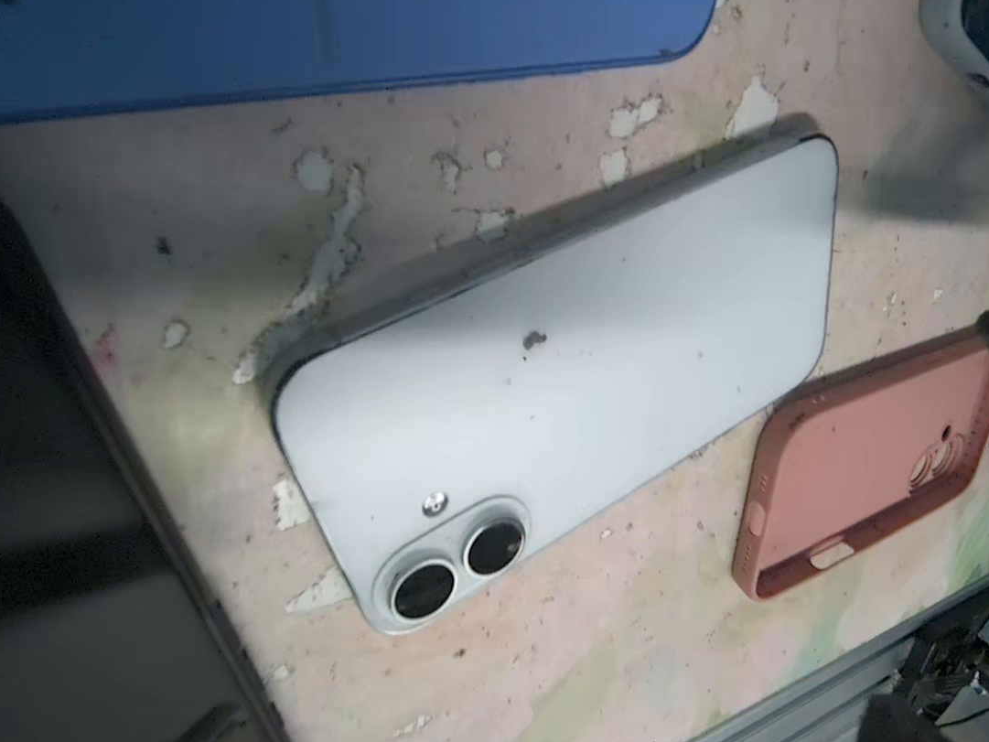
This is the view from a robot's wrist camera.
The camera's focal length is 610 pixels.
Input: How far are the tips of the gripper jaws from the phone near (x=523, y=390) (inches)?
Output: Approximately 2.4 in.
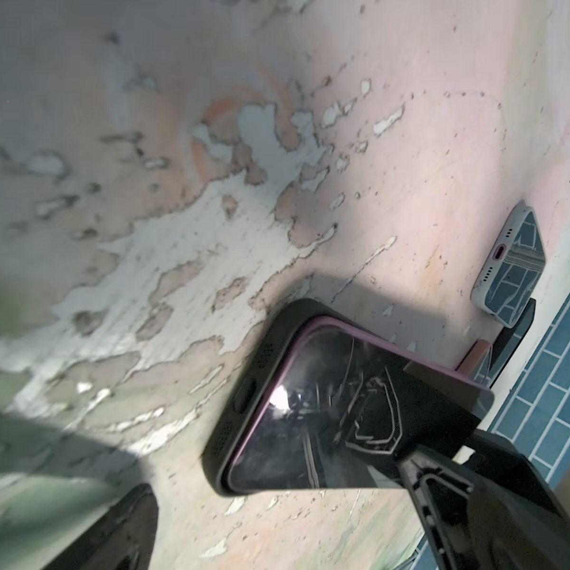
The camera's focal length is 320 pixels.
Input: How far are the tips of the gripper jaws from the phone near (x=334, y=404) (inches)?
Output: Approximately 1.4 in.
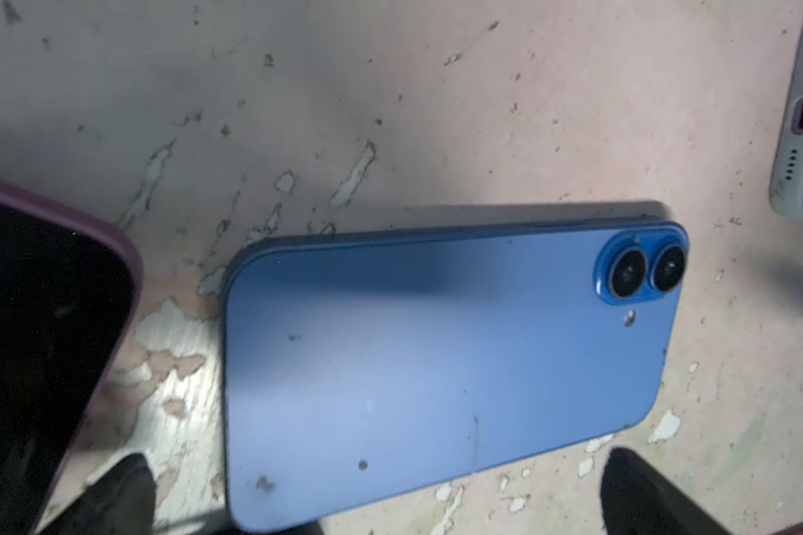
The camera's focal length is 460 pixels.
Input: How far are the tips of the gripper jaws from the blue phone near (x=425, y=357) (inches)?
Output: Approximately 1.4 in.
